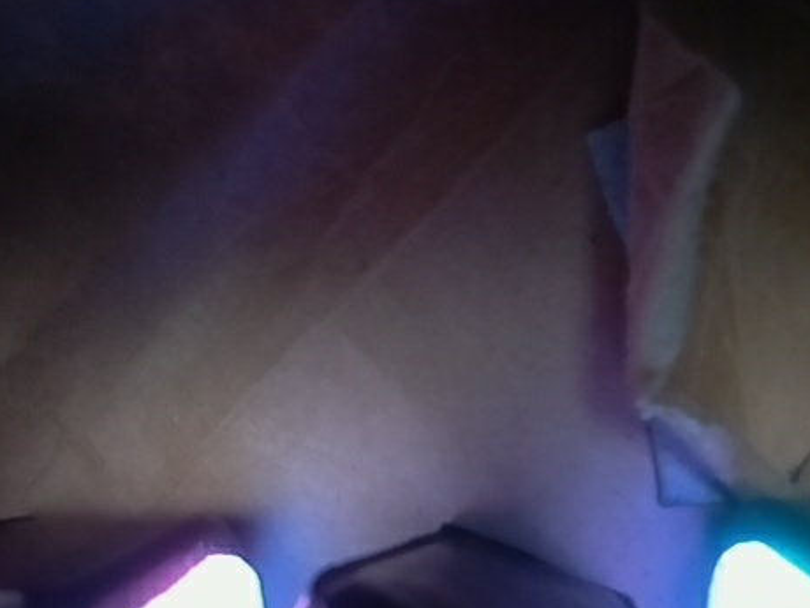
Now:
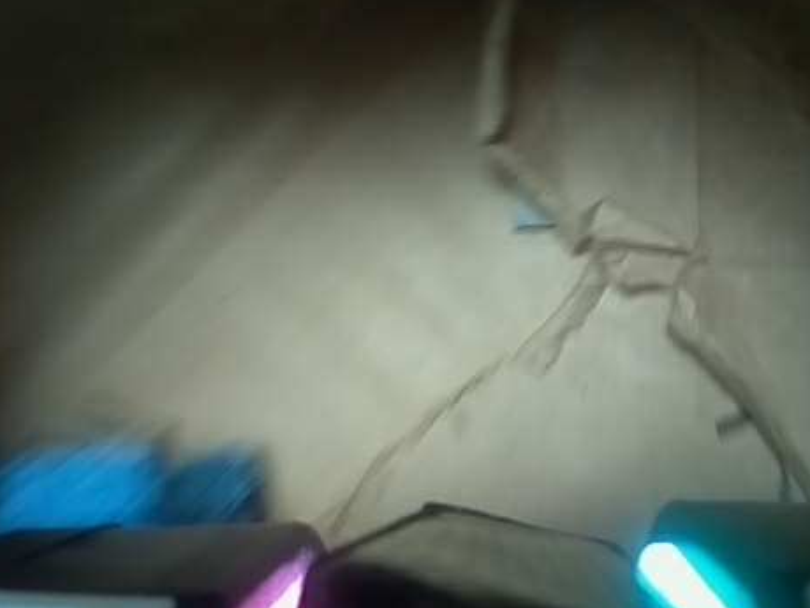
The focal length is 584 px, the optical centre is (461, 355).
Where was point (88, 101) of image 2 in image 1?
out of view
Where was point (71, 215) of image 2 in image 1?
out of view
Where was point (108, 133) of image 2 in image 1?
out of view
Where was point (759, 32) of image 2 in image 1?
out of view
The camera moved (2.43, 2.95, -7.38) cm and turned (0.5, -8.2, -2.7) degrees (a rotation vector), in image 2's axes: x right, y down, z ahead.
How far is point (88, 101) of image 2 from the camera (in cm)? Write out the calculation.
Same point in image 1: out of view, so can't triangulate
Depth ≈ 11.6 cm
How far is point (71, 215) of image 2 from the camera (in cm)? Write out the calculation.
Same point in image 1: out of view, so can't triangulate
Depth ≈ 12.4 cm
